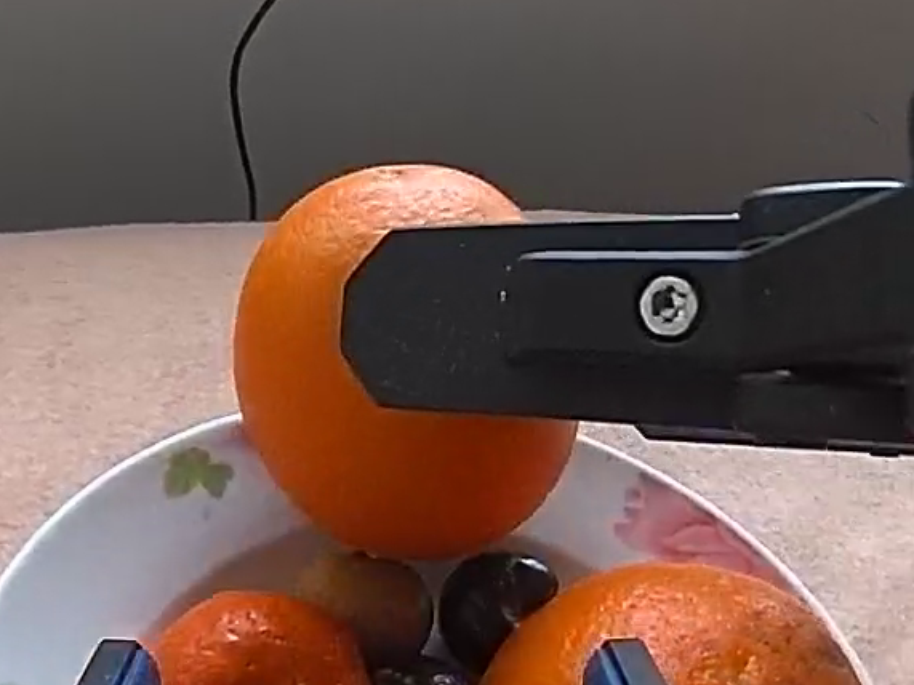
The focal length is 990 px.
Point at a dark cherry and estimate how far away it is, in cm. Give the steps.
Pixel: (493, 589)
Edges: (445, 644), (528, 555)
Apparent span = √((528 − 445)² + (644 − 555)²) = 122 px
Actual span ≈ 2.5 cm
Distance = focal length × actual span / apparent span = 990 × 2.5 / 122 = 20.3 cm
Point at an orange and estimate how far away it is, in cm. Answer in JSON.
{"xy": [388, 480], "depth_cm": 16.0}
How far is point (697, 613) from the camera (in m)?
0.152
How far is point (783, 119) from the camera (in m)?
0.542
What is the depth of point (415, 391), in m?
0.098
